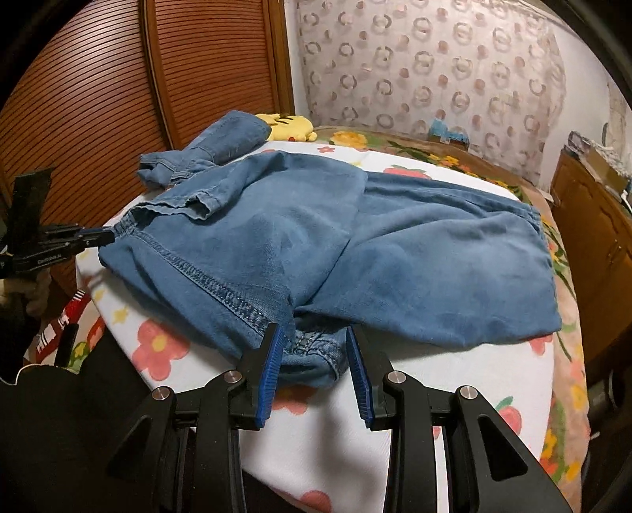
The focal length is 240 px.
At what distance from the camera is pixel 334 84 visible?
1.606 meters

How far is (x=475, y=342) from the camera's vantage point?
0.517 feet

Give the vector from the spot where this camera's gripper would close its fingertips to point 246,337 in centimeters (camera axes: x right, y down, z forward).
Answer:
(-4.2, 0.4, 1.3)

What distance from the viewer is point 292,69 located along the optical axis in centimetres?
162.1

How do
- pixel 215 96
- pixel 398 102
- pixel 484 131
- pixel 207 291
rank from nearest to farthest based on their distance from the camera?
pixel 207 291 → pixel 215 96 → pixel 484 131 → pixel 398 102

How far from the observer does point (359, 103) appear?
1646 millimetres

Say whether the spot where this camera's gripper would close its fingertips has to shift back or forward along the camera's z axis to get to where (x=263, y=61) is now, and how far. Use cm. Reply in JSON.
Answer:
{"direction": "forward", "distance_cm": 74.0}

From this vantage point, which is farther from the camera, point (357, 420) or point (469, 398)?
point (357, 420)

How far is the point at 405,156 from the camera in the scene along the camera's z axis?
1033 mm

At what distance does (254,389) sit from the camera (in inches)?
2.91

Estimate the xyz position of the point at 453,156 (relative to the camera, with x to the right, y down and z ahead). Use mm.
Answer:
(721, -592, 1043)

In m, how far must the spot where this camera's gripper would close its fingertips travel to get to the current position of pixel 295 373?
0.023

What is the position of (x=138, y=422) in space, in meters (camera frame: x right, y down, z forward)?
(-0.055, 0.047, 0.051)

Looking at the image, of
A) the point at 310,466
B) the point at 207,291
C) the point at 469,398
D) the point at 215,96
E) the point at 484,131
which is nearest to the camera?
the point at 469,398

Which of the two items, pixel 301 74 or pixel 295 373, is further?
pixel 301 74

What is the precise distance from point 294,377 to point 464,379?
121 millimetres

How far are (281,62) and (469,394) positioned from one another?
1475 mm

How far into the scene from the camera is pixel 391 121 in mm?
1631

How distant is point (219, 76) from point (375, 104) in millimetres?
1333

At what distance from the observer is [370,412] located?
0.067m

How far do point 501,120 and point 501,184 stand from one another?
858 millimetres

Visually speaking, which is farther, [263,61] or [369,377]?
[263,61]

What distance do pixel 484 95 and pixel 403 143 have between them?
910mm

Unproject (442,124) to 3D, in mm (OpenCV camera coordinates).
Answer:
(952, -1089, 1434)

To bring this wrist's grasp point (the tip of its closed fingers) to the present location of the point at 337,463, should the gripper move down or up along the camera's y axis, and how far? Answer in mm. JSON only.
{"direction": "down", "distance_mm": 80}

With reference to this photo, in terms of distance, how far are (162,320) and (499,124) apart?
2.083 meters

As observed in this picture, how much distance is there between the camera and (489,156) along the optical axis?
1372 millimetres
